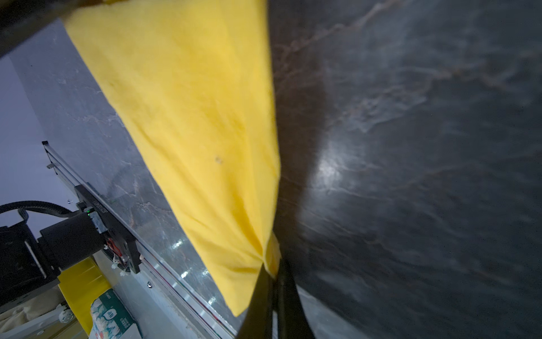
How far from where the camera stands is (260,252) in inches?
3.67

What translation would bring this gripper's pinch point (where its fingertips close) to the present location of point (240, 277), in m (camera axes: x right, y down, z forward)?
(-0.018, 0.012, 0.017)

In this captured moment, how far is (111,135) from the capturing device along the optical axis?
176mm

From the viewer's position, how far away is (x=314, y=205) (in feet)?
0.246

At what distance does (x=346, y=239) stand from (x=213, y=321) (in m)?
0.184

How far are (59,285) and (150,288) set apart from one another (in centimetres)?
52.1

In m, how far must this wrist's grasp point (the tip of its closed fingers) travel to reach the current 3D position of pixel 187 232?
0.063

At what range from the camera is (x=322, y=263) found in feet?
0.271

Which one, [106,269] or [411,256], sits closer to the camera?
[411,256]

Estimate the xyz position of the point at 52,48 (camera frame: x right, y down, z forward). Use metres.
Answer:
(-0.225, -0.109, 0.192)

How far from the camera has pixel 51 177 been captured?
0.476 meters

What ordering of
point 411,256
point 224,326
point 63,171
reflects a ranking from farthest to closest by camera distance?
point 63,171
point 224,326
point 411,256

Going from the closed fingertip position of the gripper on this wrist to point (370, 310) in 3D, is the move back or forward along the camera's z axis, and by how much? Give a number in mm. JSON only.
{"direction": "back", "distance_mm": 18}

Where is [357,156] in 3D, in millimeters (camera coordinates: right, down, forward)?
(26, -2, 60)

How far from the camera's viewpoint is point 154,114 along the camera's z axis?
8.5 cm

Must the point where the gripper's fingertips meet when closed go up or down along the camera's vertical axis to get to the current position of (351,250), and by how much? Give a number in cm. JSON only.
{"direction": "up", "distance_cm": 1.9}

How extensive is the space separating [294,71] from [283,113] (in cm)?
1.3

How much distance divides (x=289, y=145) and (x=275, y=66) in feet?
0.086

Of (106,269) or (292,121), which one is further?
(106,269)

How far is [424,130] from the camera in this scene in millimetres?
49

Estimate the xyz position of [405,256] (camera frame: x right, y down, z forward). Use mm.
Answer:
(43, 28, 62)

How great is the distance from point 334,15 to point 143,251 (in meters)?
0.312

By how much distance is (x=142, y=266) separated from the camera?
273 millimetres

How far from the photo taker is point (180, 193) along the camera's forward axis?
107 mm

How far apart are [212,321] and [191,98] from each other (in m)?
0.207

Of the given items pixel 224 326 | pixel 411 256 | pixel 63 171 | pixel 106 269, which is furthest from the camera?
pixel 106 269
